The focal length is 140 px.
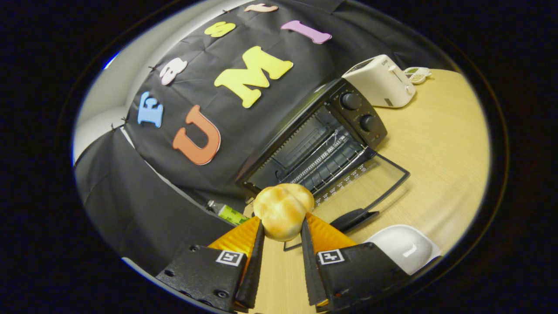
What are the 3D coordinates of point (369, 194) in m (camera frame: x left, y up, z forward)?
(-0.160, -0.068, 0.225)

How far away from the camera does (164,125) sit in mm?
659

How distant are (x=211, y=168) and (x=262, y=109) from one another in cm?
45.1

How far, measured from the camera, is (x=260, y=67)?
54.9cm

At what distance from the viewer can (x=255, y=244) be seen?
0.085 m

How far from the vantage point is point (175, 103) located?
0.620 meters

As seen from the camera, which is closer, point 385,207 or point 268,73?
point 385,207

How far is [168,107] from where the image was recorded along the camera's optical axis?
625mm

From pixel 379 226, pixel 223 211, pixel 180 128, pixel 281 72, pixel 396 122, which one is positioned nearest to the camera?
pixel 379 226

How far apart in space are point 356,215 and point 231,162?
65.2 cm

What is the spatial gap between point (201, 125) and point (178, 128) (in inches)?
7.26

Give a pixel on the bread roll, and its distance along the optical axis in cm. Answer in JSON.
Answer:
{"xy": [282, 209], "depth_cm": 12.5}

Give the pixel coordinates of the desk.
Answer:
[436,144]

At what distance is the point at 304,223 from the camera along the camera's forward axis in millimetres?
118

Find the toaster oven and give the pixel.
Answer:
[313,144]

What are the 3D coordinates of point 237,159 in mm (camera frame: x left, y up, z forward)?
(227, 17, 695)

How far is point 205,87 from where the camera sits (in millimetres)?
600

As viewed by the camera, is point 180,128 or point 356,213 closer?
point 356,213

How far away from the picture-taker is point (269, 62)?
534mm

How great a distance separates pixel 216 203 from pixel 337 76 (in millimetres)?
829
